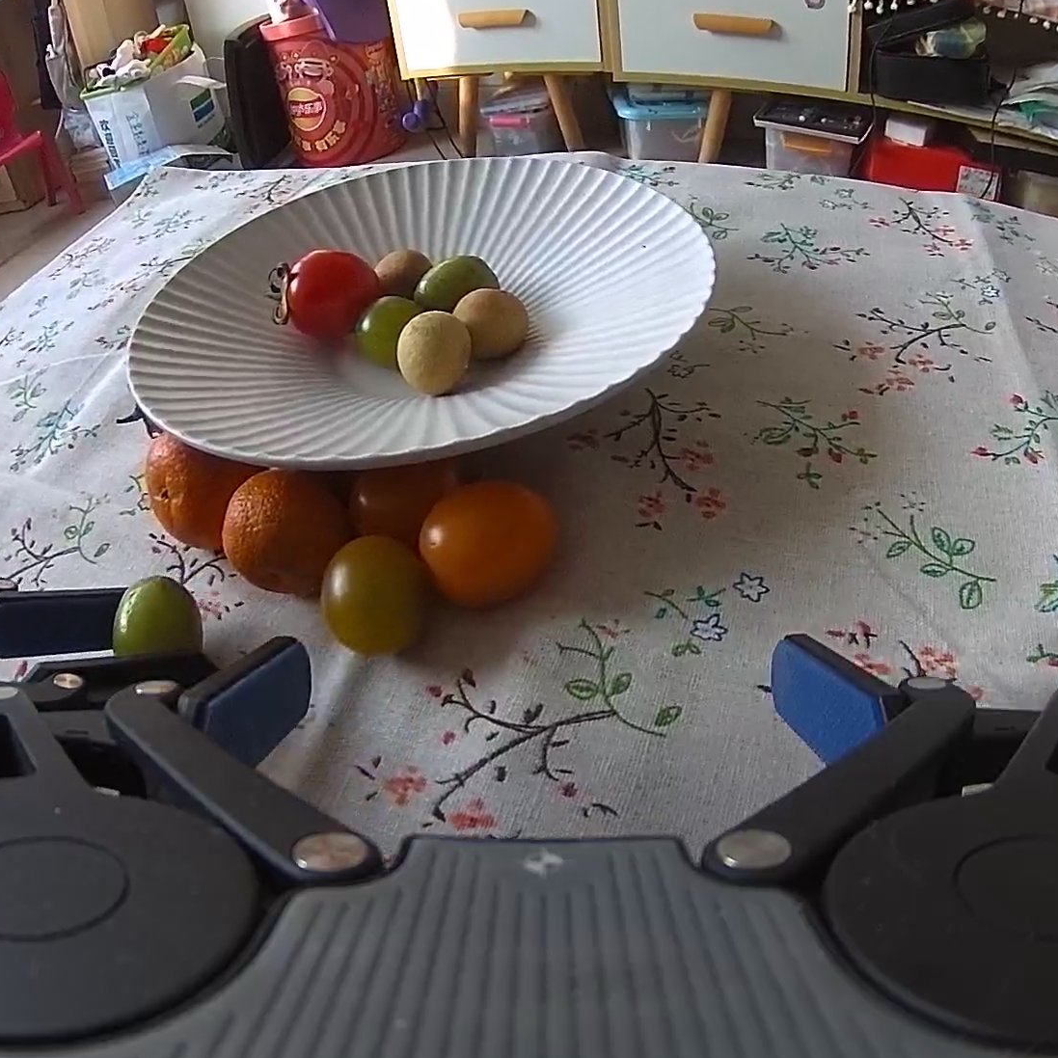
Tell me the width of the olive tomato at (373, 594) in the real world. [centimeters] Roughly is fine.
3 cm.
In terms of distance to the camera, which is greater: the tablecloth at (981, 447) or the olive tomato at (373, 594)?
The tablecloth.
